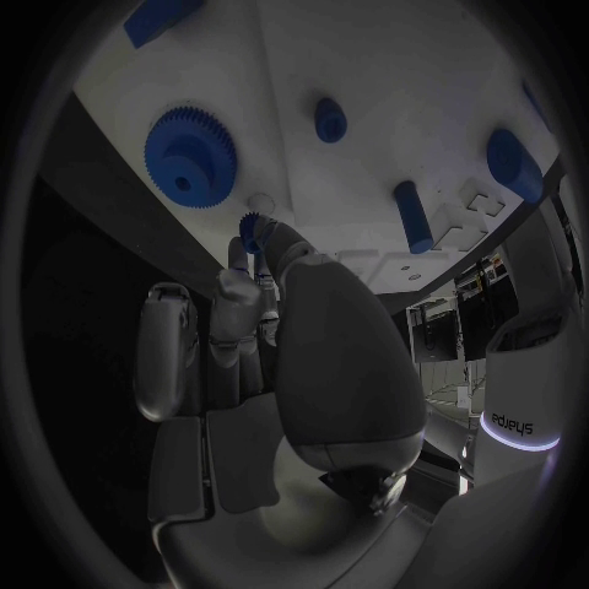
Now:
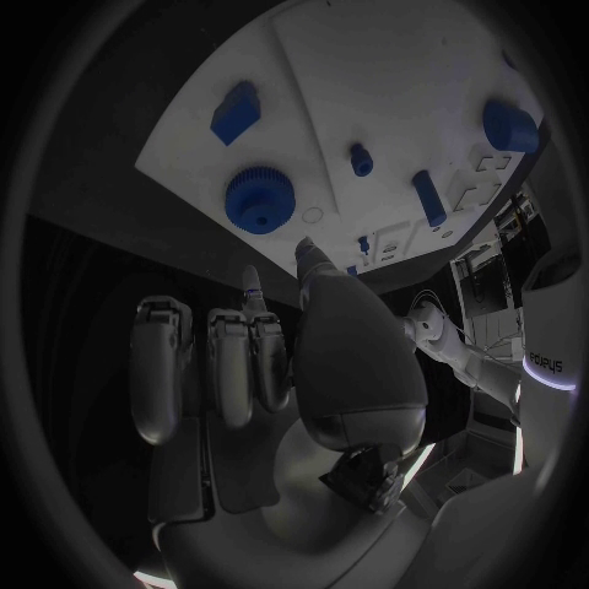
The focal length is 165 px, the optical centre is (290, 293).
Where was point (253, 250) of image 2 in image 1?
[186, 233]
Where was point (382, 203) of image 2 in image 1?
[350, 210]
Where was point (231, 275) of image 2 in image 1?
[164, 258]
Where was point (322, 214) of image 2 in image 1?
[271, 205]
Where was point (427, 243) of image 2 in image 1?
[393, 281]
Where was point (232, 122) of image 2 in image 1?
moved
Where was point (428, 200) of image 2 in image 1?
[414, 217]
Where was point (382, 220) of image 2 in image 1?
[346, 238]
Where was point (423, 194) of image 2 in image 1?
[408, 208]
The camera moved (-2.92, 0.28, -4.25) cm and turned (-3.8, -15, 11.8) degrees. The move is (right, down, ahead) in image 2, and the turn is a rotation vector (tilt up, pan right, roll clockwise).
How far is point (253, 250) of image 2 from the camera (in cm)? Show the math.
Same point in image 1: (186, 233)
Lens distortion: too large to triangulate
Depth ≈ 22.0 cm
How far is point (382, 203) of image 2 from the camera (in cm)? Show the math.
Same point in image 1: (350, 210)
Lens distortion: too large to triangulate
Depth ≈ 13.8 cm
